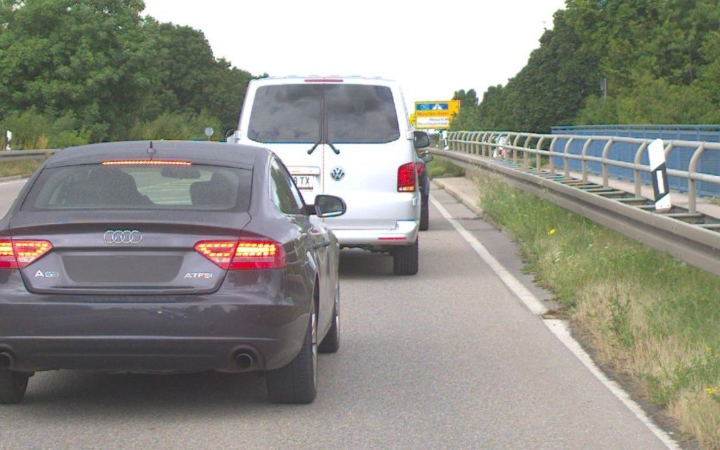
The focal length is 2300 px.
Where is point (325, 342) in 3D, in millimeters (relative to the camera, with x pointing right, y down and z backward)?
(-176, 604, -11934)

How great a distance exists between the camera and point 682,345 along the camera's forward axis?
13.5 meters

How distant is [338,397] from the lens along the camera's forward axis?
41.0 feet

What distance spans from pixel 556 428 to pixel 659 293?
5593 mm

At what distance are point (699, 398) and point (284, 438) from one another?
7.23 feet

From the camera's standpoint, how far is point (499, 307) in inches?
740

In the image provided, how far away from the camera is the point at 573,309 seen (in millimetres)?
18452

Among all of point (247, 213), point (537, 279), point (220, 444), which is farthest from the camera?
point (537, 279)

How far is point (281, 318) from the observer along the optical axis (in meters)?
11.4

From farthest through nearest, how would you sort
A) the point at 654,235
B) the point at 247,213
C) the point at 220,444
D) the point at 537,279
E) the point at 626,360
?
the point at 537,279 → the point at 654,235 → the point at 626,360 → the point at 247,213 → the point at 220,444

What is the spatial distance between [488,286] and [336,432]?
9.69 meters

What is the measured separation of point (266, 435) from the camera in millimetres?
11065

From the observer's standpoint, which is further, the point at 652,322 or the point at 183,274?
the point at 652,322

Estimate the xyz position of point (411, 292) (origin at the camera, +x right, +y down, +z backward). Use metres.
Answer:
(0.46, 0.59, -20.38)

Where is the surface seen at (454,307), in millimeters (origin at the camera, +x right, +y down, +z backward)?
(765, 666, -18801)

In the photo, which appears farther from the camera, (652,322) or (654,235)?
(654,235)

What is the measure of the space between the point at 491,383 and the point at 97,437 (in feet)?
10.1

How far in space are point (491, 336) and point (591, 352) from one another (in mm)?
1302

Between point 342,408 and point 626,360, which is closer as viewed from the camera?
point 342,408

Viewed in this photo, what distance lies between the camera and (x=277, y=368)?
1153cm

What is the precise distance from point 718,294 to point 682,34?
51.6 meters

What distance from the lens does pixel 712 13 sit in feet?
220

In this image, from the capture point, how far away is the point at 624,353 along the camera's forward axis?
14522mm
